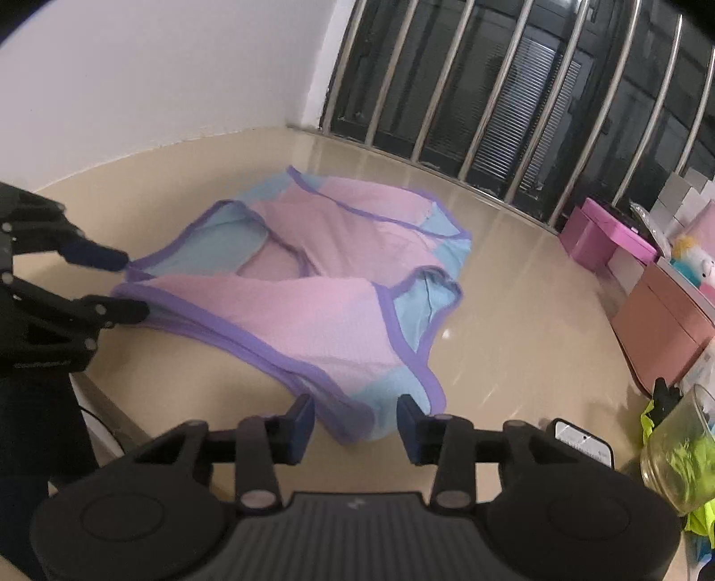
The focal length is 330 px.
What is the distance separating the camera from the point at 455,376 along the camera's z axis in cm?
25.1

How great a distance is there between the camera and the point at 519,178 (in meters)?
0.73

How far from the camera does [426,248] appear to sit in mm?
392

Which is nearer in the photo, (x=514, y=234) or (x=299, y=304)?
(x=299, y=304)

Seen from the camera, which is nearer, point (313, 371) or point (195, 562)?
point (195, 562)

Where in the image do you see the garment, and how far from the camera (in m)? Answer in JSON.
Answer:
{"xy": [313, 313], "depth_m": 0.231}

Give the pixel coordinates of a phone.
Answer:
(580,442)

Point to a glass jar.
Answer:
[679,456]

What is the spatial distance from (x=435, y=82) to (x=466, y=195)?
32.9 cm

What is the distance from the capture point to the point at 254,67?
603 millimetres

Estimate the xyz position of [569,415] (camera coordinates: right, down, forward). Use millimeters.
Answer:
(191, 81, 249)

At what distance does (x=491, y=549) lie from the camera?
43 mm

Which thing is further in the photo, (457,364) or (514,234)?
(514,234)

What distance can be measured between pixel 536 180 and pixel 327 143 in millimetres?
566

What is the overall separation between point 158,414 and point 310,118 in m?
1.01

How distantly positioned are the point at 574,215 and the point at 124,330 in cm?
89.1

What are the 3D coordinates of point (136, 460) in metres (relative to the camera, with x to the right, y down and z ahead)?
(-0.054, 0.033, 0.064)

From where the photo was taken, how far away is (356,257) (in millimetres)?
339

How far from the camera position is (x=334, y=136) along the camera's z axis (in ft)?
2.76

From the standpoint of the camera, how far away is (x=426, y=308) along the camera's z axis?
0.976 feet
